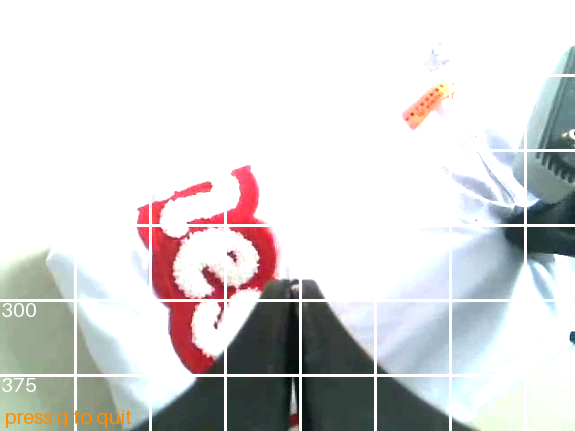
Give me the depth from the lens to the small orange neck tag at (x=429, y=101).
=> about 308mm
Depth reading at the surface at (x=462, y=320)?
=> about 278mm
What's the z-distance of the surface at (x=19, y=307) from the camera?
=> about 265mm
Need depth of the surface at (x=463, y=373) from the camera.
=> about 274mm
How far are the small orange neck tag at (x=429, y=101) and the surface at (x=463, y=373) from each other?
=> about 178mm
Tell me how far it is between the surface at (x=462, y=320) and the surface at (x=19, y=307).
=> about 269mm
